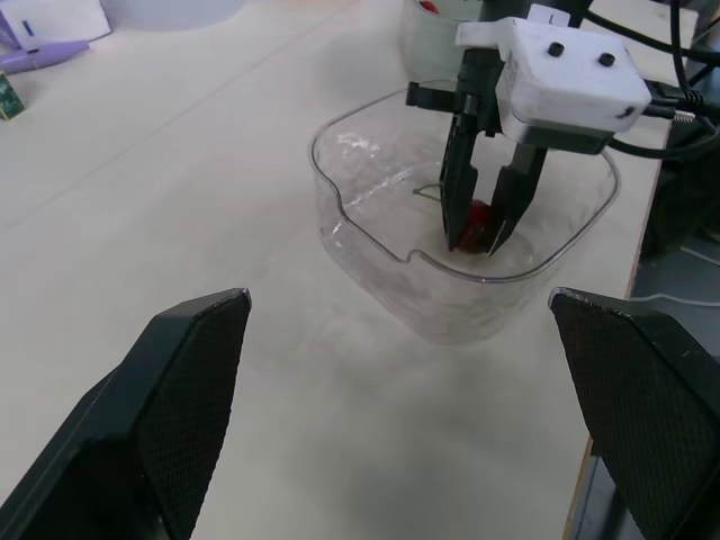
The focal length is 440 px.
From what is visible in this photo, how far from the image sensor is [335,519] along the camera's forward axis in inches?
7.69

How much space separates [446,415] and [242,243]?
0.170 metres

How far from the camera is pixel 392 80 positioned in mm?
440

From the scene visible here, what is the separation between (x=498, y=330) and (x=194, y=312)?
22.1 centimetres

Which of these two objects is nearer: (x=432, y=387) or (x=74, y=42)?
(x=432, y=387)

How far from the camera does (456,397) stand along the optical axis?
0.238 meters

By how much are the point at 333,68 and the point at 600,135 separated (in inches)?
13.71

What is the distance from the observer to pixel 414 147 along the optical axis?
13.77 inches

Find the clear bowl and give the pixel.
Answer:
[366, 224]

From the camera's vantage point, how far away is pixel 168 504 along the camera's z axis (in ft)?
0.204

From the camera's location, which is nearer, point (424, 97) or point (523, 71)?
point (523, 71)

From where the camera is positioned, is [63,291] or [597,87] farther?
[63,291]

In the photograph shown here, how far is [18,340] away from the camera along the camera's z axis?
0.807 feet

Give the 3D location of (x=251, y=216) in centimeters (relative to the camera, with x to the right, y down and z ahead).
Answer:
(-7.7, -3.7, 31.4)

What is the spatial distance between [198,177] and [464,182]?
0.203 metres

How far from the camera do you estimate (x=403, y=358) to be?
0.251 metres

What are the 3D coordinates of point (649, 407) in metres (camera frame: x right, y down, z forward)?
(0.045, 0.021, 0.068)

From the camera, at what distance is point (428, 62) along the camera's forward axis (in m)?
0.406
